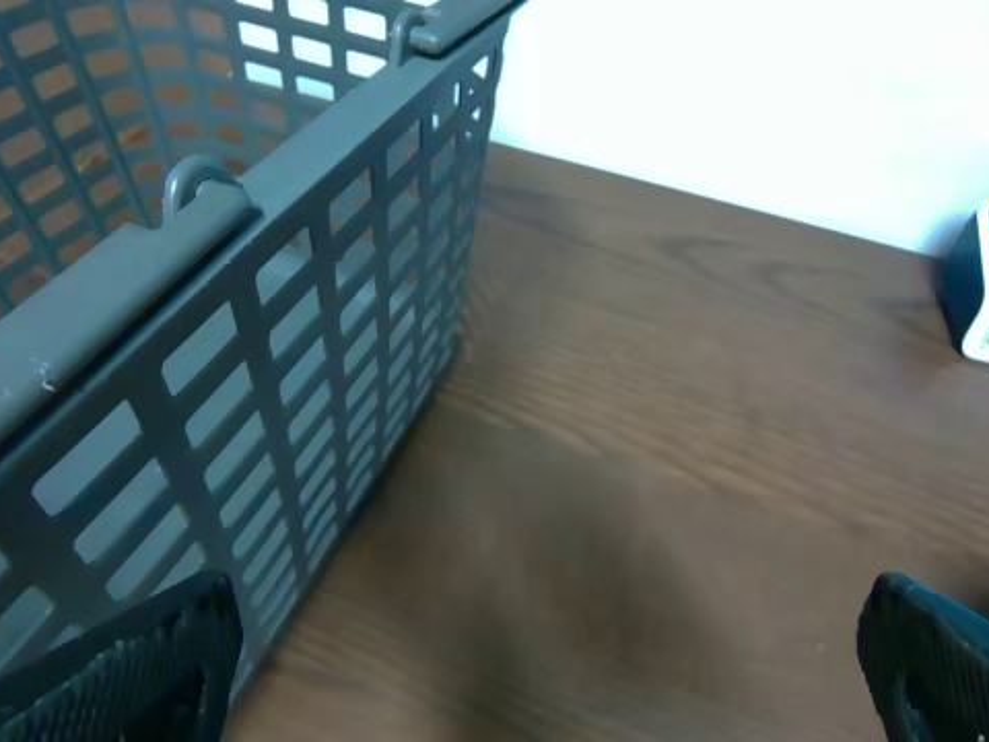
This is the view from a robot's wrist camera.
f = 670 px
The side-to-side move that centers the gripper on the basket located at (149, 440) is 93 millimetres to the left.
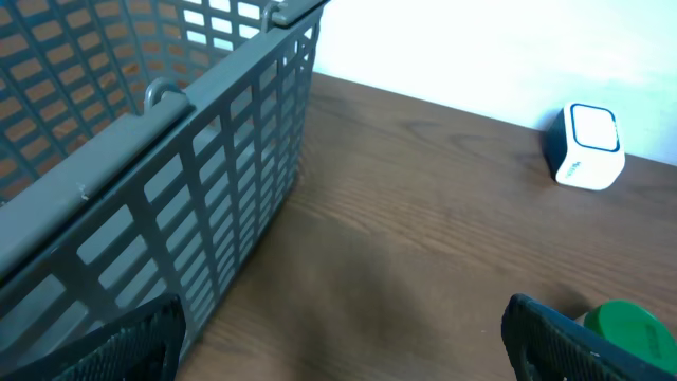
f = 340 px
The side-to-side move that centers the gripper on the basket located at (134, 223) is 91 millimetres to the left.
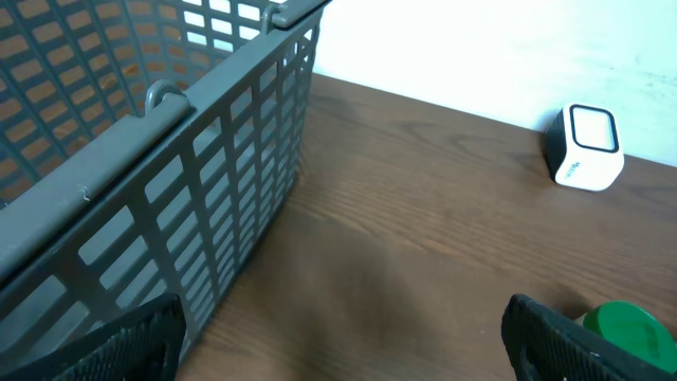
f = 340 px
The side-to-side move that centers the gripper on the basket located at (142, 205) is 88 millimetres to the left.
